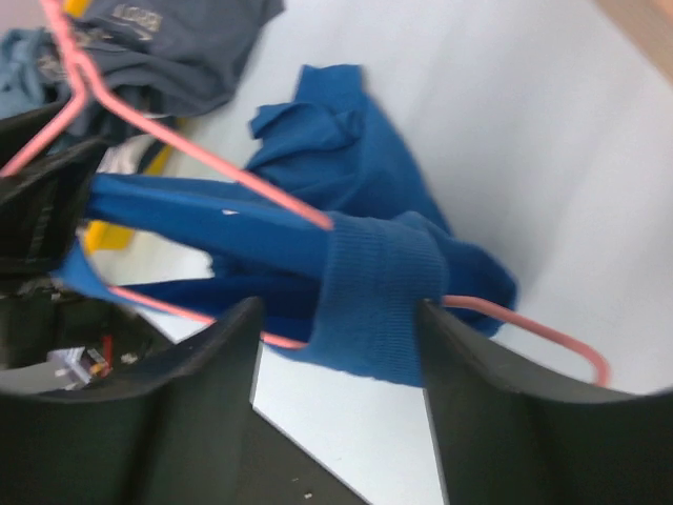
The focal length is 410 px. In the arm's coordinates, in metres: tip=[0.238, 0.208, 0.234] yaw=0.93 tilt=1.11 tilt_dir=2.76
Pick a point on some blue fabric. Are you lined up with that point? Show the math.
Blue fabric: pixel (340, 289)
Spot straight below the gripper: (355, 303)
Error right in the picture ≈ -0.005 m
Error up in the picture ≈ 0.005 m
Picture right, in the arm's axes = (cos(yaw), sin(yaw)) = (cos(0.93), sin(0.93)) = (0.598, 0.802)
Picture up, in the arm's axes = (-sin(yaw), cos(yaw)) = (-0.802, 0.598)
Move = error right × picture right + error up × picture up = -0.005 × (0.598, 0.802) + 0.005 × (-0.802, 0.598) = (-0.007, -0.001) m
Goal = tip + move = (0.238, 0.208) + (-0.007, -0.001) = (0.231, 0.207) m
Length of the move = √((-0.007)² + (-0.001)²) = 0.007 m
Lined up (within 0.02 m)? 0.007 < 0.02, so yes
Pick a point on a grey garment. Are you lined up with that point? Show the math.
Grey garment: pixel (181, 52)
Spot straight below the gripper: (355, 303)
Error right in the picture ≈ -0.251 m
Error up in the picture ≈ 0.268 m
Picture right, in the arm's axes = (cos(yaw), sin(yaw)) = (cos(0.93), sin(0.93)) = (0.598, 0.802)
Picture up, in the arm's axes = (-sin(yaw), cos(yaw)) = (-0.802, 0.598)
Move = error right × picture right + error up × picture up = -0.251 × (0.598, 0.802) + 0.268 × (-0.802, 0.598) = (-0.365, -0.041) m
Goal = tip + move = (0.238, 0.208) + (-0.365, -0.041) = (-0.127, 0.167) m
Length of the move = √((-0.365)² + (-0.041)²) = 0.367 m
Lined up (within 0.02 m)? 0.367 ≥ 0.02, so no
